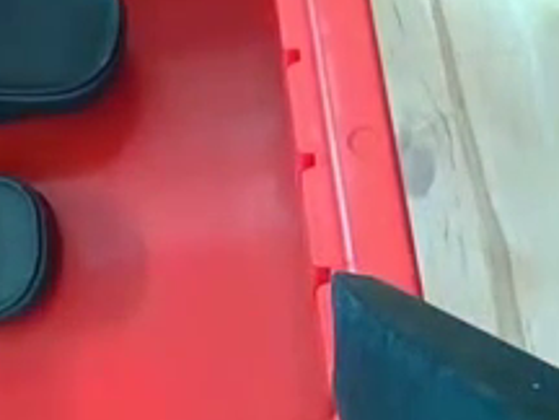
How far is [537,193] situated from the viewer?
0.43 meters

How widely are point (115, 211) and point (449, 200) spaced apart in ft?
0.54

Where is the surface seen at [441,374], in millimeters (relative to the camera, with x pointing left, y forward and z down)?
(-14, 85, 15)

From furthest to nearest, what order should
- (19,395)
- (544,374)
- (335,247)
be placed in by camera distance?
(19,395) > (335,247) > (544,374)

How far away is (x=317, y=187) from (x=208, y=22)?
0.846ft

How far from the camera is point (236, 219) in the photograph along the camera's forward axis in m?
0.43

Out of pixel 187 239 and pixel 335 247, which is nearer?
pixel 335 247

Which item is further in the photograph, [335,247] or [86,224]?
[86,224]

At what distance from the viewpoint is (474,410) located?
8.1 centimetres

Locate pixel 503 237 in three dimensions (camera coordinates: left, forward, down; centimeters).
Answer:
(-10.1, 42.6, 1.2)

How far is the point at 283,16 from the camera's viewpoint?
23.9 centimetres

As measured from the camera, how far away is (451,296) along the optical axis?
0.42 meters

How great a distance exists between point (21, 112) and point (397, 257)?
0.865 feet

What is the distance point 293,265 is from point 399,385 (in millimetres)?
331

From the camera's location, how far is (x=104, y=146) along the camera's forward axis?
0.44 m

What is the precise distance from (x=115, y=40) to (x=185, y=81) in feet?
0.15

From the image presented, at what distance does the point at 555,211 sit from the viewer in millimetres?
428

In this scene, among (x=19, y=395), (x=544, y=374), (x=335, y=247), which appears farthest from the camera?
(x=19, y=395)

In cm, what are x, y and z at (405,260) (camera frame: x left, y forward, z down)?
(-2.8, 21.3, 1.2)

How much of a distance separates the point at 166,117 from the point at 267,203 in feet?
0.23

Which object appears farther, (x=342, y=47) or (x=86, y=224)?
(x=86, y=224)

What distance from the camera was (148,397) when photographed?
41.1 centimetres

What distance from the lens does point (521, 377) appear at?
83 millimetres
